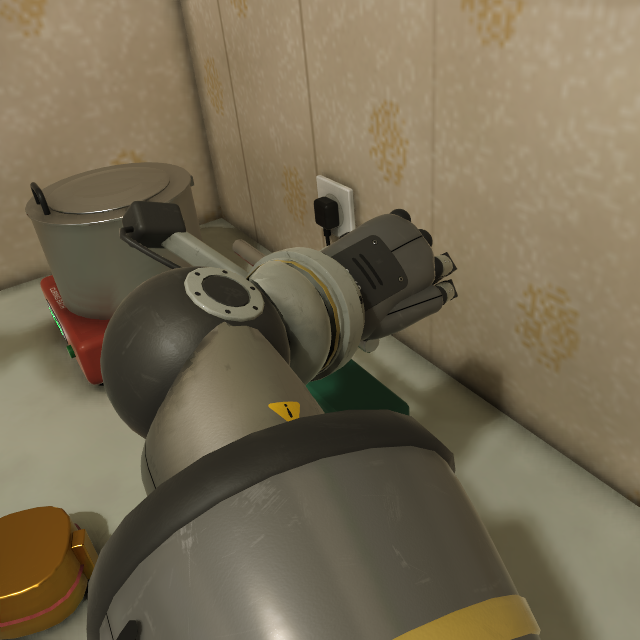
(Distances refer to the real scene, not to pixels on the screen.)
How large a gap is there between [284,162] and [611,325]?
0.586 meters

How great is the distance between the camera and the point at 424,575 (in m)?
0.135

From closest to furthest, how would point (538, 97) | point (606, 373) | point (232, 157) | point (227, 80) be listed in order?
point (538, 97)
point (606, 373)
point (227, 80)
point (232, 157)

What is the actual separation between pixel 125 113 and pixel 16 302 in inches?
15.48

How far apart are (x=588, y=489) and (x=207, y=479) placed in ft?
1.892

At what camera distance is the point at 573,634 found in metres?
0.495

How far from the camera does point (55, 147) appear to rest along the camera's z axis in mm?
1056

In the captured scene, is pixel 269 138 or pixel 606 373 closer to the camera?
pixel 606 373

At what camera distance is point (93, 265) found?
2.559 ft

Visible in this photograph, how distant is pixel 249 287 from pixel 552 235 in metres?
0.417

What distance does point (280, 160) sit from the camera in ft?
3.181

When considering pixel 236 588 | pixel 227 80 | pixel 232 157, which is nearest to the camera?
pixel 236 588

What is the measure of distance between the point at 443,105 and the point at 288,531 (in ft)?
1.868

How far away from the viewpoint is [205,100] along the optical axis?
113.8 cm

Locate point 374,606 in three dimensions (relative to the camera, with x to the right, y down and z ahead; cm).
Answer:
(1.1, 6.0, 12.6)

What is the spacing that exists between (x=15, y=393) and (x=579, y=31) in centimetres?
80.0

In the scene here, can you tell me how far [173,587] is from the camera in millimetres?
134

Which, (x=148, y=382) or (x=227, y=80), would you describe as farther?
(x=227, y=80)

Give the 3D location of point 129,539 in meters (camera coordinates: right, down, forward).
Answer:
(-0.046, 0.053, 0.144)

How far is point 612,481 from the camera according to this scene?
0.613 metres

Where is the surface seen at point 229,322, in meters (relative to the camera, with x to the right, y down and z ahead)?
(-0.032, 0.001, 0.211)

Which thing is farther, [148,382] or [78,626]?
[78,626]

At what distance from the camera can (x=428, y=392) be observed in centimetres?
76.0
